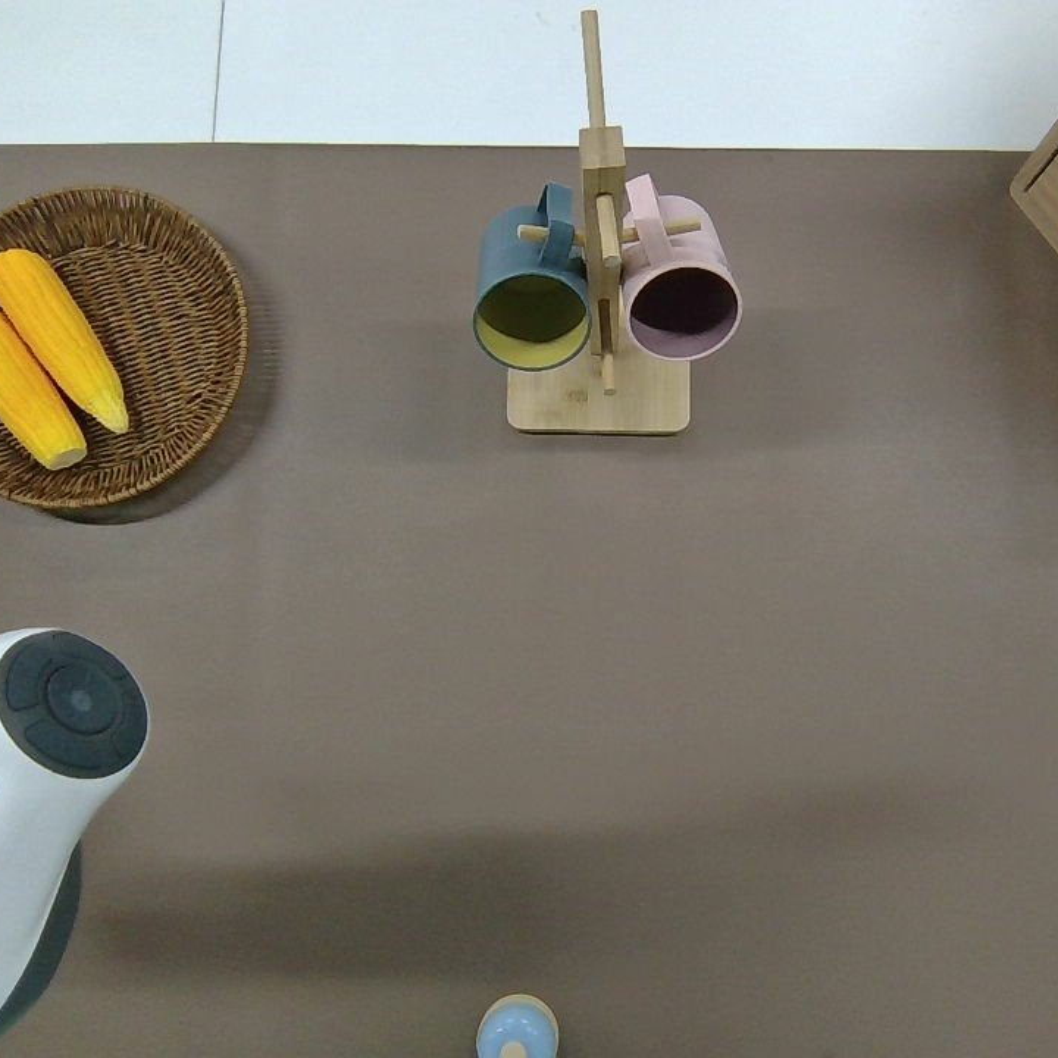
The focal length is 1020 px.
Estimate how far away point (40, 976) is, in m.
0.416
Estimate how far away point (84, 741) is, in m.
0.419
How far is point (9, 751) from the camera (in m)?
0.398
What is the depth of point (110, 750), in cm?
42.9
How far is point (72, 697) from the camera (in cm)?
42.6
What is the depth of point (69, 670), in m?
0.431
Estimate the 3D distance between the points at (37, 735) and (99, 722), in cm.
2.8
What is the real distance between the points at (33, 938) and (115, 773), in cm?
6.9
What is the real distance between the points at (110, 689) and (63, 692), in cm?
2.2
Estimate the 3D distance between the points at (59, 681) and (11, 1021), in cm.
13.5
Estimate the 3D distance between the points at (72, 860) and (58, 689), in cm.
8.1
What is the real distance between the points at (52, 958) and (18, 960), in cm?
2.2
